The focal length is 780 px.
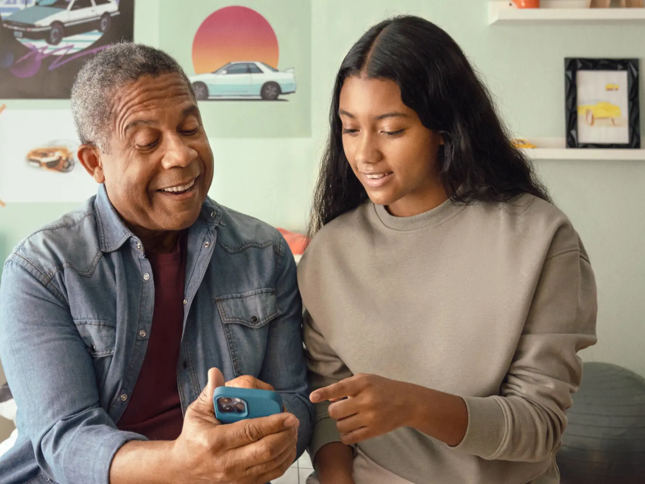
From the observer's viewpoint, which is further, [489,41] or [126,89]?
[489,41]

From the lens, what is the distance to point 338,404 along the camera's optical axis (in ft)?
3.57

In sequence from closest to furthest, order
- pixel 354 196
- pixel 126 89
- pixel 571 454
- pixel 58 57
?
pixel 126 89 < pixel 354 196 < pixel 571 454 < pixel 58 57

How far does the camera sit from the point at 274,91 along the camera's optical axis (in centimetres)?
321

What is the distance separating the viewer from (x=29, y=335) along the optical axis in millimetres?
1246

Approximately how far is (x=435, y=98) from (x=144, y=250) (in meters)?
0.58

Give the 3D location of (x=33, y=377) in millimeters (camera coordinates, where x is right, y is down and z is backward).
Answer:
(-464, 216, -1228)

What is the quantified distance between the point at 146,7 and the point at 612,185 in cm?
205

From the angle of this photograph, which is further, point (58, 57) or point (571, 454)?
point (58, 57)

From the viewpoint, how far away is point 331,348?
4.73ft

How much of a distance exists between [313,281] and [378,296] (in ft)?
0.44

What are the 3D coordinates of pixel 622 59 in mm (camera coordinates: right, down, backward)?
(1204, -734, -3169)

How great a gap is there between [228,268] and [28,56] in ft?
7.11

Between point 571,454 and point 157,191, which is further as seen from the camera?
point 571,454

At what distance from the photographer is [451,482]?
4.38 feet

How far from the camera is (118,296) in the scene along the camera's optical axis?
4.34 ft

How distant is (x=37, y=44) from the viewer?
3155mm

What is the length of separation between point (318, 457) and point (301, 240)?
157 centimetres

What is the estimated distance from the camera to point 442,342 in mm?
1328

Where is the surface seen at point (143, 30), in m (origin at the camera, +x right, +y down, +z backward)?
(-0.74, -0.88, -3.20)

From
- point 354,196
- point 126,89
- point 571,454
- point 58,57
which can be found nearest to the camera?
point 126,89

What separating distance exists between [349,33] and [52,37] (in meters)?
1.23

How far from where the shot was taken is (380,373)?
137 centimetres
